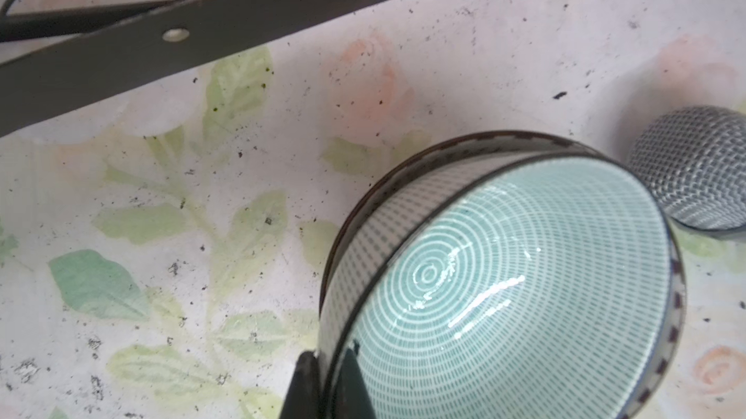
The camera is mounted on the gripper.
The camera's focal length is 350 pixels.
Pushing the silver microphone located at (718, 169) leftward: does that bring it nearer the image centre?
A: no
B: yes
B
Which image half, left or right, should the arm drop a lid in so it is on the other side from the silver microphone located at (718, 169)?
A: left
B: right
A
